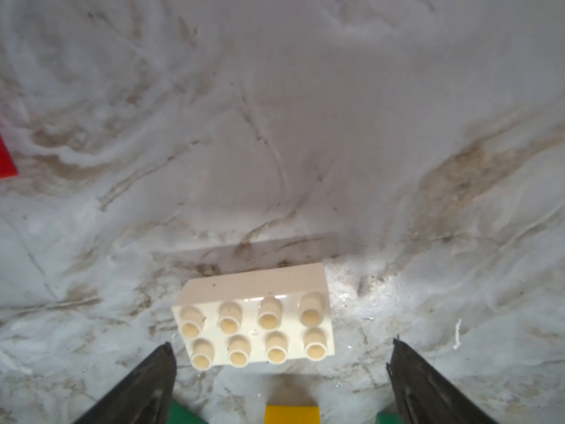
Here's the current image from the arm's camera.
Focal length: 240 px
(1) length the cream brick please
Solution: About 2.4 inches.
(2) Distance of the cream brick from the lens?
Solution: About 3.8 inches.
